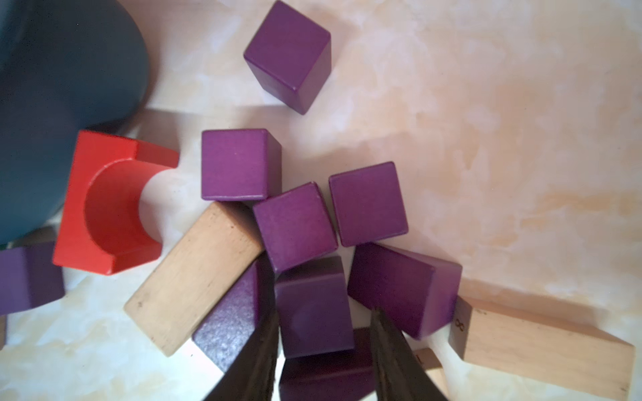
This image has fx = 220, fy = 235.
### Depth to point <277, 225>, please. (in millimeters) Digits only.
96

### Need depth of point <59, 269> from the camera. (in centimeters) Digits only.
12.6

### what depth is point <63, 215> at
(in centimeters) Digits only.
10.0

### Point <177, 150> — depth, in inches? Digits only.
5.1

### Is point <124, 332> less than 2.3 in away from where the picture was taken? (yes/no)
no

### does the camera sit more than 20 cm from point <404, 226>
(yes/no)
no

